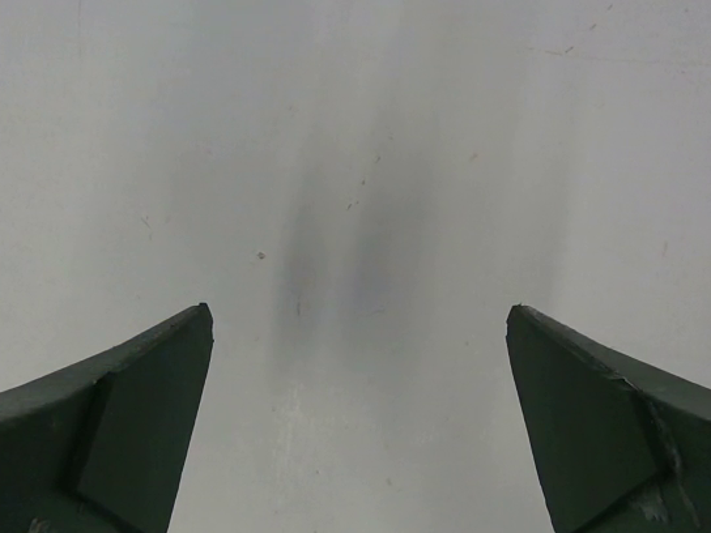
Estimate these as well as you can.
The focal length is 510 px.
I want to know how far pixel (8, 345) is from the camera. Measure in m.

0.294

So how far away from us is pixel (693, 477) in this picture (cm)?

6.6

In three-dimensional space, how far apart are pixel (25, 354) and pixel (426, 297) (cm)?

23.1

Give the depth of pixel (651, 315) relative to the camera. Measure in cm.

28.0

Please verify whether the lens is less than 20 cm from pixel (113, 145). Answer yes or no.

No.

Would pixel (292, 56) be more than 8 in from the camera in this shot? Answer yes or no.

Yes.

